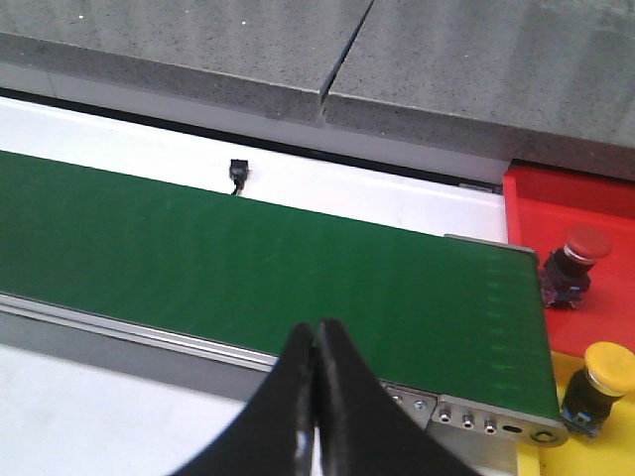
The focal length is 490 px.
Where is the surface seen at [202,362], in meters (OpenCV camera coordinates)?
(-0.079, 0.095, 0.345)

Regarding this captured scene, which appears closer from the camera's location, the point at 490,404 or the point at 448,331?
the point at 490,404

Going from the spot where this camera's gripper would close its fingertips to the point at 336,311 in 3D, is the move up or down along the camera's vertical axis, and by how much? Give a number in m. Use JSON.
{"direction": "down", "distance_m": 0.030}

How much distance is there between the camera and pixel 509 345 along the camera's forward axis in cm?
34.3

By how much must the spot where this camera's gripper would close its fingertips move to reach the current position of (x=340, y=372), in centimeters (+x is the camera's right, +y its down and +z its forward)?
(0.2, -0.5, -2.7)

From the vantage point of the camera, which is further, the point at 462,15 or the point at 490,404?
the point at 462,15

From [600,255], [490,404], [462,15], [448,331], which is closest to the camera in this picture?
[490,404]

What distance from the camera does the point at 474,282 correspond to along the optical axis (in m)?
0.384

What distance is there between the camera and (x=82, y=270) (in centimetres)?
36.3

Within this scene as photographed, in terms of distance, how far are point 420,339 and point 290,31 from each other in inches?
18.72

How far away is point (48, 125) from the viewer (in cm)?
62.3

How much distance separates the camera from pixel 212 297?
13.94 inches

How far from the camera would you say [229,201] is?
1.411ft

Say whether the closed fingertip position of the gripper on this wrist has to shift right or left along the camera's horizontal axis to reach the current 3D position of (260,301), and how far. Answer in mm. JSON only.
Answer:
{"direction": "left", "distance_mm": 42}

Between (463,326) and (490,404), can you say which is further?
(463,326)

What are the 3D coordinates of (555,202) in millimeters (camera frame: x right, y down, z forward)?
(277, -28, 567)

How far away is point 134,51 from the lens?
0.578m

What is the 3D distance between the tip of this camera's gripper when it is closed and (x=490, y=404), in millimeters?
234

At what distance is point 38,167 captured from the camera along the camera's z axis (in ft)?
1.470

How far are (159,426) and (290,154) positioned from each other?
1.194 ft

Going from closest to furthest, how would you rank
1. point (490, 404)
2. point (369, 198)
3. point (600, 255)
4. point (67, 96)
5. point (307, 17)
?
1. point (490, 404)
2. point (600, 255)
3. point (369, 198)
4. point (67, 96)
5. point (307, 17)

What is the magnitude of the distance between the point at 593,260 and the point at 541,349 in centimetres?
11.7

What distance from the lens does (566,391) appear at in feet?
1.239

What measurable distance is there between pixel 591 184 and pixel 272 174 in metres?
0.358

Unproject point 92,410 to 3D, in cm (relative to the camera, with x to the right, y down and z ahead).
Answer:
(-16.1, 13.3, 35.8)

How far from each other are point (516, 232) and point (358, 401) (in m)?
0.449

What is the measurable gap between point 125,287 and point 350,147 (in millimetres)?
332
